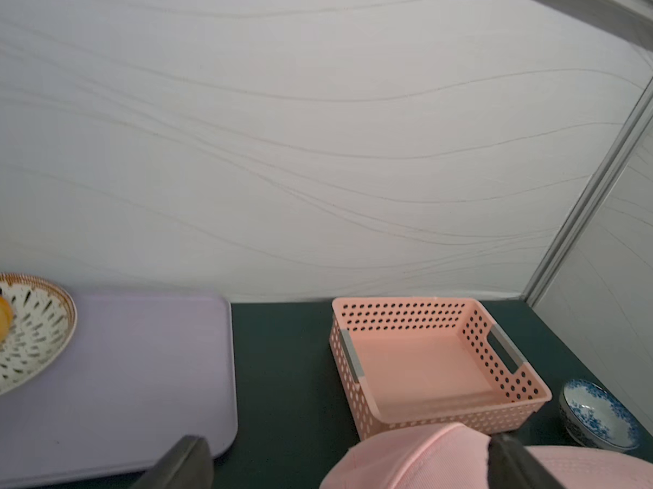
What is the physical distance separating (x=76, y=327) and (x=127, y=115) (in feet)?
0.93

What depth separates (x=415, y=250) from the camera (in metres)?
0.73

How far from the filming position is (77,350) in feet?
1.64

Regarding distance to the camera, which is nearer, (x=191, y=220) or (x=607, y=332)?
(x=191, y=220)

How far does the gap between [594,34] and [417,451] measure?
692 millimetres

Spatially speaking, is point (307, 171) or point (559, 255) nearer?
point (307, 171)

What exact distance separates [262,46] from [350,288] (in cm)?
43.3

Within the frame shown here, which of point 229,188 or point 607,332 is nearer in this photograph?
point 229,188

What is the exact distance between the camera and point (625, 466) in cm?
21.4

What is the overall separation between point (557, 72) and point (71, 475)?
0.84m

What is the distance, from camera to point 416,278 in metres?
0.77

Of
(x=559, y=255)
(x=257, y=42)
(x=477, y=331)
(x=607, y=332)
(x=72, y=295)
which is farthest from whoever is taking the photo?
(x=559, y=255)

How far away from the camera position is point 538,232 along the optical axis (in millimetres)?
800

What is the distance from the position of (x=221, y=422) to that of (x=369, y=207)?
1.269ft

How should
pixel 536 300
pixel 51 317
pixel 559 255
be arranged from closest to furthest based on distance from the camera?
pixel 51 317
pixel 559 255
pixel 536 300

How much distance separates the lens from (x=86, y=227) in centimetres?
53.2

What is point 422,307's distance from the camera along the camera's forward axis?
2.095 feet

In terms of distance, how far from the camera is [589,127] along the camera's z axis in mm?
678

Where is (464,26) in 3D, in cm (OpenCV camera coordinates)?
(19.9, -29.2, 51.5)

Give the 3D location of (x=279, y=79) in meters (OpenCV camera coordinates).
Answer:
(-0.060, -0.205, 0.492)

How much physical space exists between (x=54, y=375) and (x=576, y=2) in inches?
34.31

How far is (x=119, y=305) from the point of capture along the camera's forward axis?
57.5 centimetres

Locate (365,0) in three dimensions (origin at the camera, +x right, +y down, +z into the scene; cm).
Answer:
(5.1, -29.0, 46.6)
